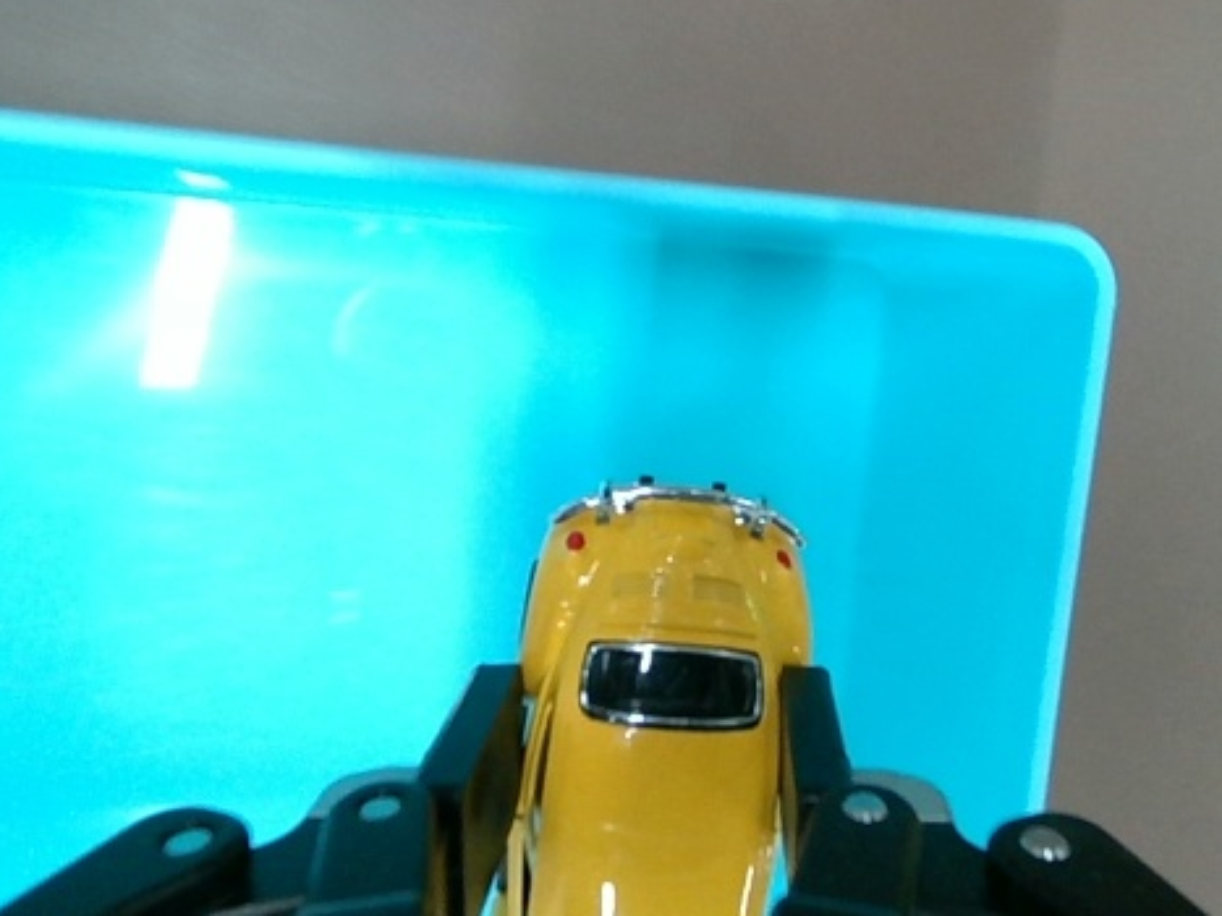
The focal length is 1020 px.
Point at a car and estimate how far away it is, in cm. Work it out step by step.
Position in the image: (665, 616)
Edge pixels: (530, 712), (779, 738)
Size in pixels = √((779 − 530)² + (738 − 712)²) = 250 px
True size ≈ 3.5 cm
Distance = focal length × true size ÷ size in pixels = 1020 × 3.5 ÷ 250 = 14.3 cm
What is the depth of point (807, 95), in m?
0.300
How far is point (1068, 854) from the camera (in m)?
0.105
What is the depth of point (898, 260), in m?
0.272
